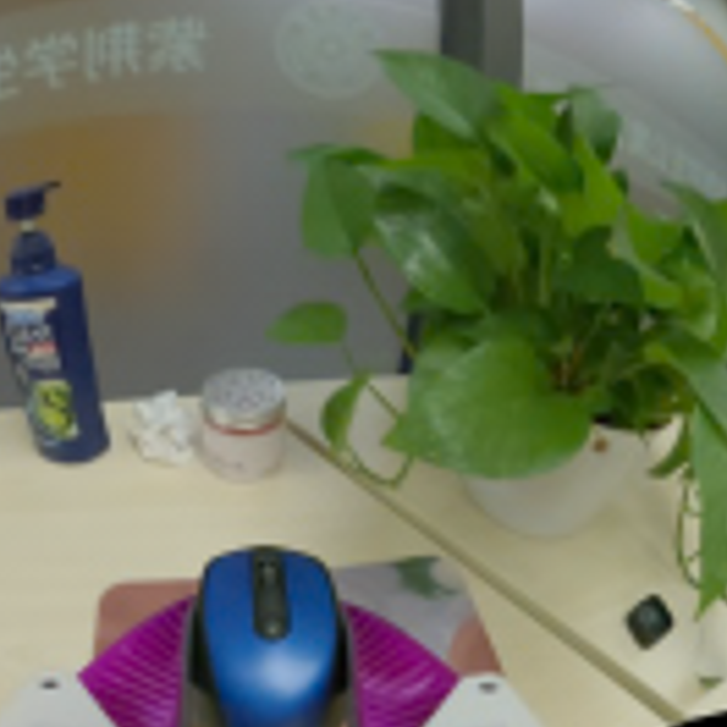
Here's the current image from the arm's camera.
1. closer to camera: the spot at pixel [272, 228] or the spot at pixel [322, 548]?
The spot at pixel [322, 548].
2. how far between the spot at pixel [525, 272] and the spot at pixel [63, 559]
Report lengths in cm.
38.5 cm.
3. Depth of the spot at pixel [525, 272] from the viewer? Report lengths in cm.
31.6 cm.
4. Would the spot at pixel [536, 212] be farther from the viewpoint than the spot at pixel [470, 470]? Answer yes or no.
Yes.
5. From the camera, how far is the spot at pixel [63, 559]? Report lengths in cm.
27.6 cm.
6. How far is the spot at pixel [30, 498] from where the picture was taken? Report lengths in cm.
31.7 cm.
7. Now find how far the spot at pixel [470, 470] is from the spot at pixel [30, 498]. Report lengths in cm.
34.9 cm.
